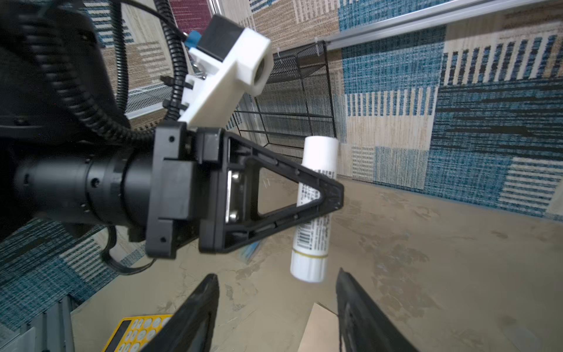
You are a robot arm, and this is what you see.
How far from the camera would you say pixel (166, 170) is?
About 9.4 cm from the camera.
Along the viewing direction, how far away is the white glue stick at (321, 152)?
Around 13.1 cm.
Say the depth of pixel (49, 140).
It's 10.8 cm away.
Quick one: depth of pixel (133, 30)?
It's 54.1 cm away.
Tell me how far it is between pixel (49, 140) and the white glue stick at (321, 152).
I get 15.5 cm.
